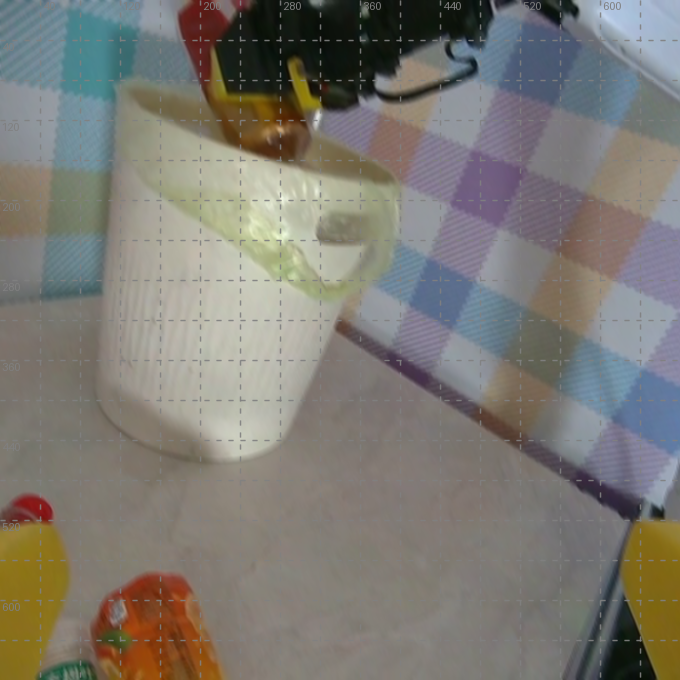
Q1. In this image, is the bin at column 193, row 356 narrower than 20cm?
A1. No.

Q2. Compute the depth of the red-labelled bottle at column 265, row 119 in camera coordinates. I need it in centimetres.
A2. 41.9

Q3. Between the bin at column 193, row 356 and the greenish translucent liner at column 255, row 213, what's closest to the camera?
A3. greenish translucent liner

